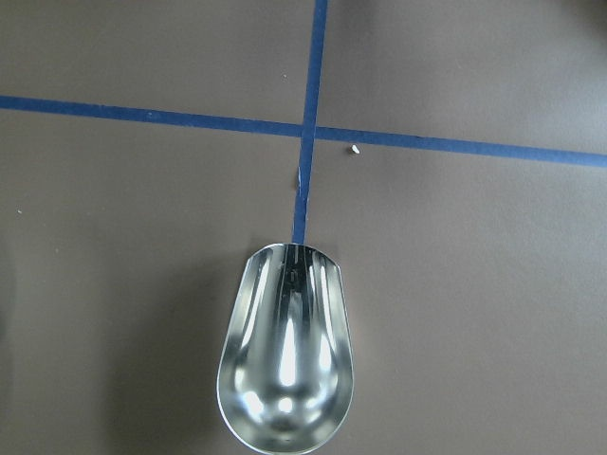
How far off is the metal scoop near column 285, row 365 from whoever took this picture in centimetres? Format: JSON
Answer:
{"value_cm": 31.6}
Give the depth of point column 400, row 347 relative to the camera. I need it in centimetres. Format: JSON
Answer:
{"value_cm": 35.0}
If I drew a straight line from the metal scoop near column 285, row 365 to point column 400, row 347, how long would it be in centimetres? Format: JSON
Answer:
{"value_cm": 9.6}
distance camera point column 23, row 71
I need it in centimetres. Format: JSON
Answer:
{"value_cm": 33.2}
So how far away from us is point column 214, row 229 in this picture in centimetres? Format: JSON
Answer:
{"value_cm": 34.1}
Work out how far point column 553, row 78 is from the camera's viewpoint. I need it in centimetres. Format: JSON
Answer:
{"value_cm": 34.9}
